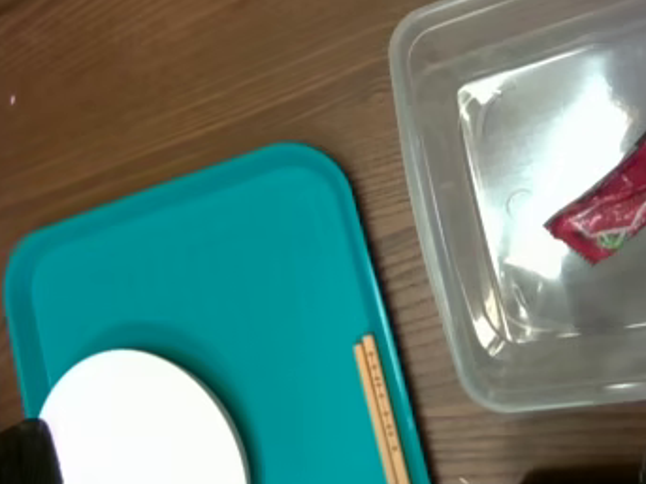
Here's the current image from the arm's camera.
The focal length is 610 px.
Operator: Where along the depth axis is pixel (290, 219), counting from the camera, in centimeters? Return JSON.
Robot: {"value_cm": 41.2}
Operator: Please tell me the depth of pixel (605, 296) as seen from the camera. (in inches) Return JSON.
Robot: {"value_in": 13.4}
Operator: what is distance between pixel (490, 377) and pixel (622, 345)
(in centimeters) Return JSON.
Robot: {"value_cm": 7.5}
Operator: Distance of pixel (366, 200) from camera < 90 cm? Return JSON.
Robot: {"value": true}
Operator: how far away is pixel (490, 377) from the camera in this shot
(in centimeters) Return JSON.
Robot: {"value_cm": 34.2}
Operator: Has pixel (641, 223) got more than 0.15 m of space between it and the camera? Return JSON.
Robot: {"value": true}
